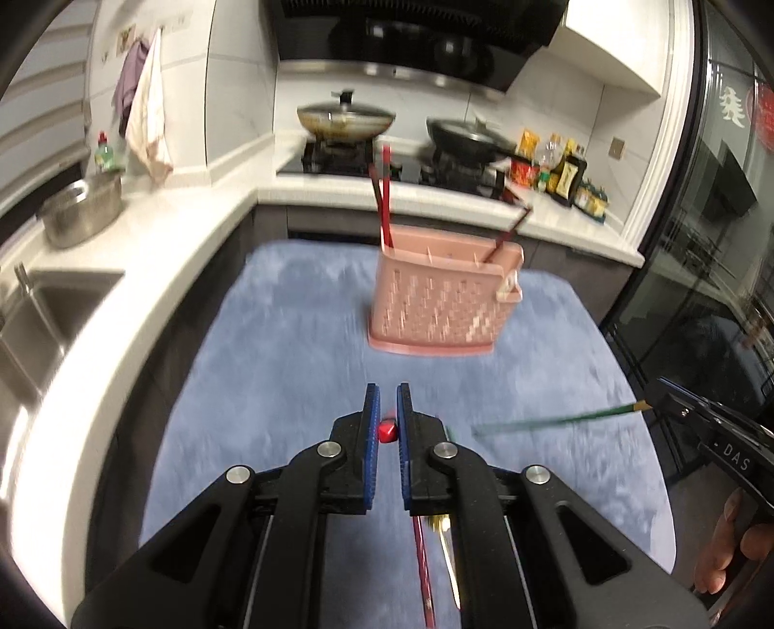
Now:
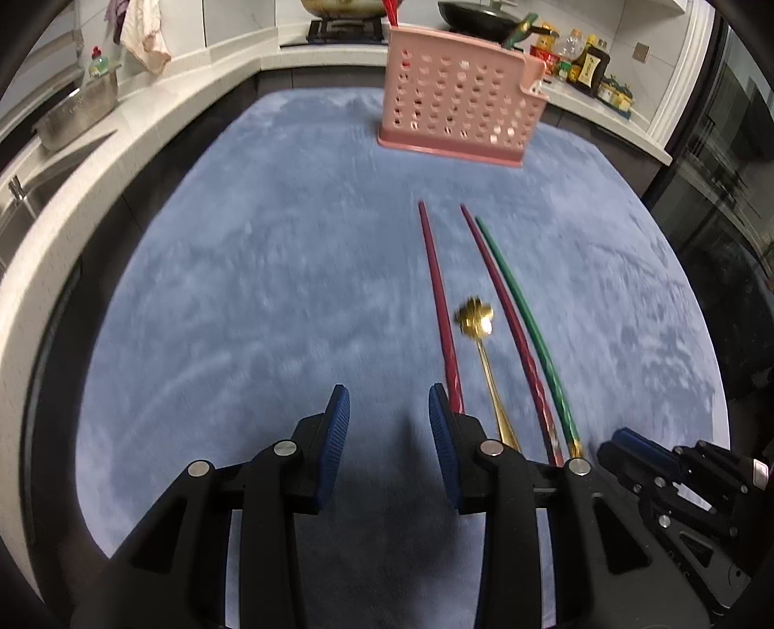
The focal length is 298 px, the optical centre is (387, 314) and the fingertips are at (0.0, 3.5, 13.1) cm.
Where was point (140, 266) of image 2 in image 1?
[177, 454]
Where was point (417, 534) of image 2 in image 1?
out of view
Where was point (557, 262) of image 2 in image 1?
[509, 456]
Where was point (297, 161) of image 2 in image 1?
[299, 364]
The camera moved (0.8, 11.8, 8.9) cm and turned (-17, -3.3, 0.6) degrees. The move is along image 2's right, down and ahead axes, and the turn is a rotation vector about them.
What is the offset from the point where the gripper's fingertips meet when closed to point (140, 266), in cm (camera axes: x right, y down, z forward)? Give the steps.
In image 1: (177, 454)
Lens distortion: too large to triangulate
Estimated depth ≈ 19.7 cm
Right of the camera ≈ -22.3 cm
Down from the camera ≈ -4.2 cm
Offset = (right, down, depth) − fingertips = (-22.3, -4.2, 19.7) − (0.0, 3.5, 13.1) = (-22.3, -7.7, 6.6) cm
Between the fingers? no
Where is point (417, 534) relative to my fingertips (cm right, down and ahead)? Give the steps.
In image 1: out of view, so can't triangulate
Estimated depth ≈ 12.9 cm
Right of the camera ≈ 1.6 cm
Down from the camera ≈ 12.0 cm
Offset = (right, down, depth) − fingertips = (1.6, 12.0, 12.9) − (0.0, 3.5, 13.1) = (1.6, 8.5, -0.2) cm
Between the fingers? no
